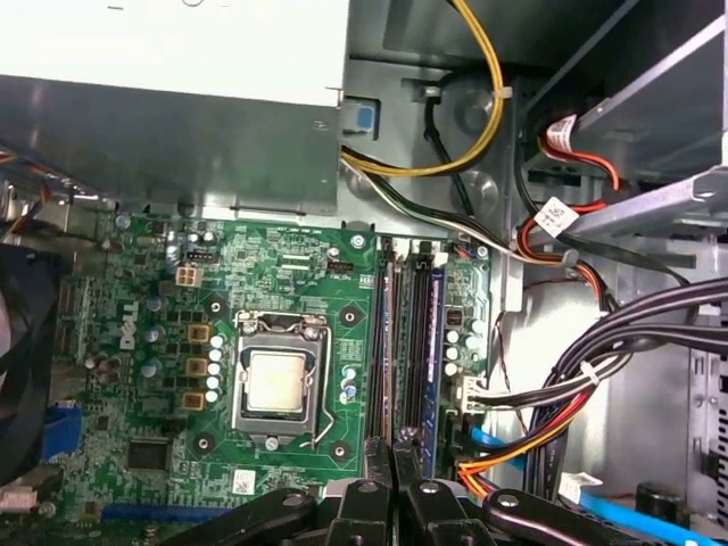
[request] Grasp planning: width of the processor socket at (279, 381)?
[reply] 4.5 cm.
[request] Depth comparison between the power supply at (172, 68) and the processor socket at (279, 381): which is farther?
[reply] The processor socket.
